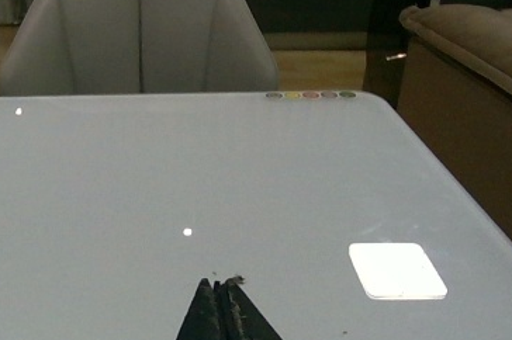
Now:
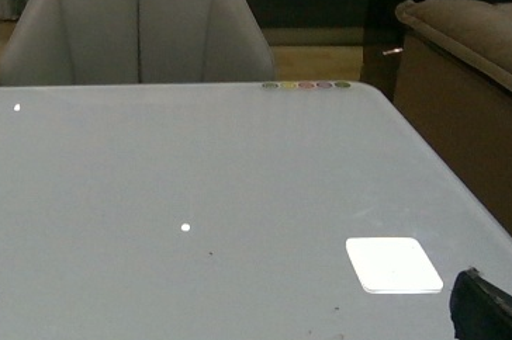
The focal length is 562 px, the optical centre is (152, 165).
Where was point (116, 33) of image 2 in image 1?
[117, 41]
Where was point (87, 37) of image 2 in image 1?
[88, 45]
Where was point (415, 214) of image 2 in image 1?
[424, 230]
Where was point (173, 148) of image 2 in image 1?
[175, 160]
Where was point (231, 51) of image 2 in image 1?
[234, 59]
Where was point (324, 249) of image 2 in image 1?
[330, 268]
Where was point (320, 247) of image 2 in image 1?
[326, 266]
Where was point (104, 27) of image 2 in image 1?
[106, 35]
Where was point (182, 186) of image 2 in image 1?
[184, 200]
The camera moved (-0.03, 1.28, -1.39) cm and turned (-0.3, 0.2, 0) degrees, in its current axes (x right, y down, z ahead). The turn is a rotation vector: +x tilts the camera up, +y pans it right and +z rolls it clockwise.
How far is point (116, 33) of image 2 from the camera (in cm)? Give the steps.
Match in image 1: (117, 41)
Lens distortion: small
Without the rotation = (117, 41) rotated by (0.3, -0.2, 0) degrees = (115, 38)
Shift in y = 38 - 33 = 5 px, too small to triangulate
Depth ≈ 99.6 cm
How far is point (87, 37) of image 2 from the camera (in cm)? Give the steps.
Match in image 1: (88, 45)
Lens distortion: small
Without the rotation = (88, 45) rotated by (0.3, -0.2, 0) degrees = (86, 42)
Shift in y = 42 - 37 = 5 px, too small to triangulate
Depth ≈ 99.4 cm
